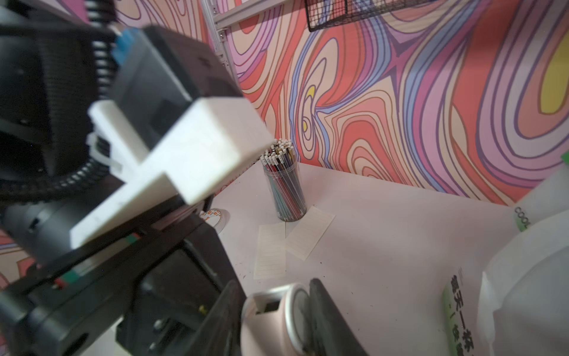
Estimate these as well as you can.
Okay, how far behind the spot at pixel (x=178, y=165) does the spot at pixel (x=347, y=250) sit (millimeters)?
358 millimetres
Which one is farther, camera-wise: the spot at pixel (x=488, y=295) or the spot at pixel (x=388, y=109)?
the spot at pixel (x=388, y=109)
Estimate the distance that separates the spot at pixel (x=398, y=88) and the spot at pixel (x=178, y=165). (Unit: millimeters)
530 millimetres
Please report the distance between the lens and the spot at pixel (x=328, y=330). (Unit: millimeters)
65 millimetres
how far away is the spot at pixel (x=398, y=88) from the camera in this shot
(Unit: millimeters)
450 millimetres
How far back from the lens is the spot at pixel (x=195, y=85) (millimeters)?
60 millimetres
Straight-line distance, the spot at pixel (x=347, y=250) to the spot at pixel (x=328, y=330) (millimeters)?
394 millimetres
